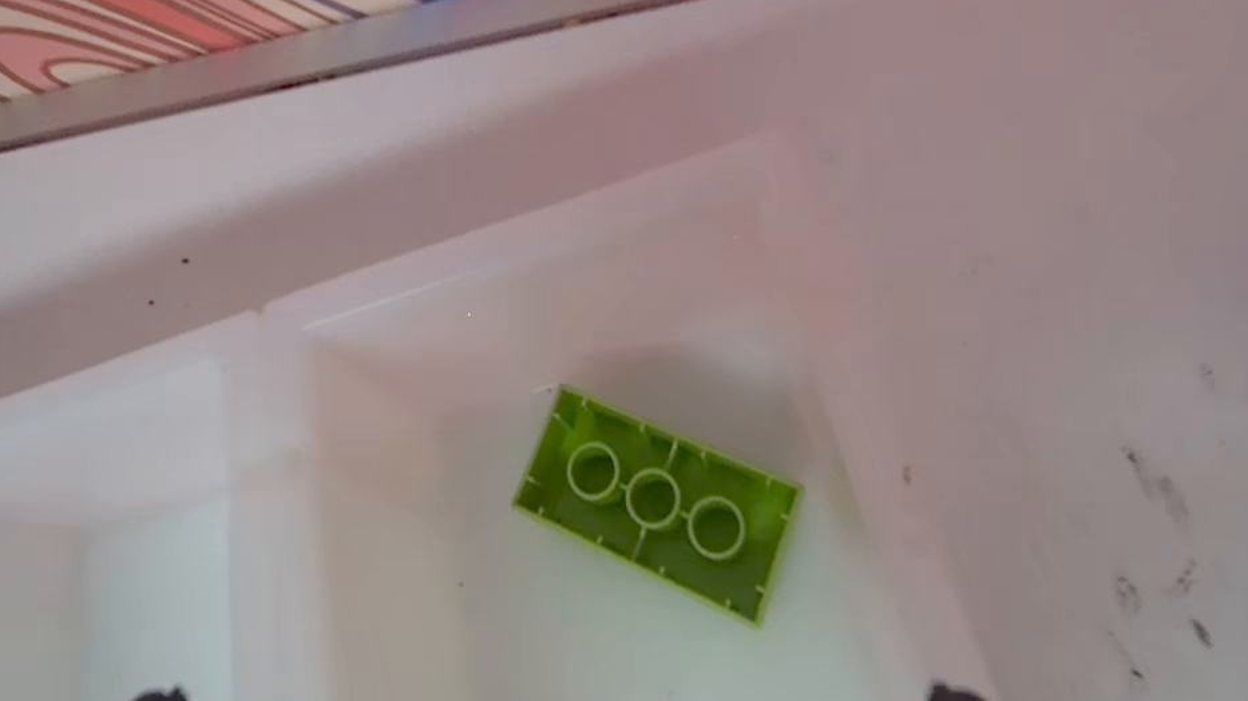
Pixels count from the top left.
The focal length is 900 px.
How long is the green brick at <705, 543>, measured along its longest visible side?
It's 0.062 m long.
